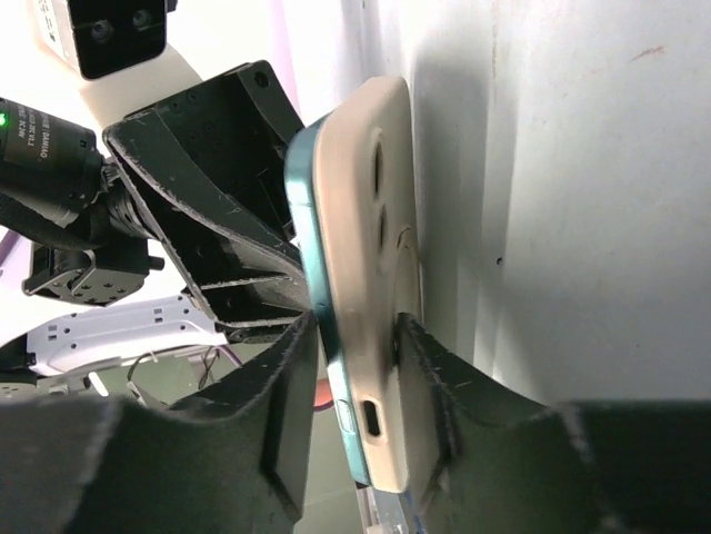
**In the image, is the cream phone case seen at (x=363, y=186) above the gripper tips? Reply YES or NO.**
YES.

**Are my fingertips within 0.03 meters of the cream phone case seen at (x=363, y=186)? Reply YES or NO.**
NO.

